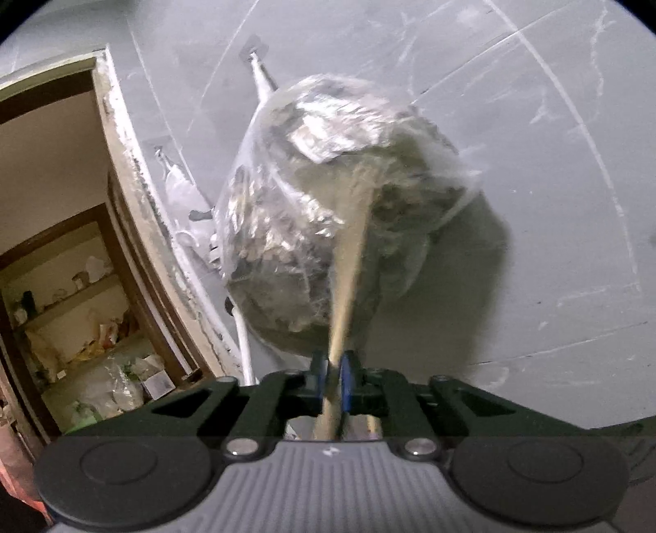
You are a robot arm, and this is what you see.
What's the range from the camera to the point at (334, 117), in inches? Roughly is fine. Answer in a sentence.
The depth is 8 inches.
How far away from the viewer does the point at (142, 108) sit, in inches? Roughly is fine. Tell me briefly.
Looks like 22 inches.
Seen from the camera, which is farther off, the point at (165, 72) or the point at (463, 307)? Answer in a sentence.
My answer is the point at (165, 72).
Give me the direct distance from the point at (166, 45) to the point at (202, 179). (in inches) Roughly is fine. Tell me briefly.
Around 15 inches, point to point.
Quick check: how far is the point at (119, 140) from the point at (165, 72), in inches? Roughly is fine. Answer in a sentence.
I'd say 8 inches.
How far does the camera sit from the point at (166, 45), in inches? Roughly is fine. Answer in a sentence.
It's about 18 inches away.
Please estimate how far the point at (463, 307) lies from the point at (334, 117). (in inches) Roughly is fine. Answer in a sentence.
It comes to 9 inches.
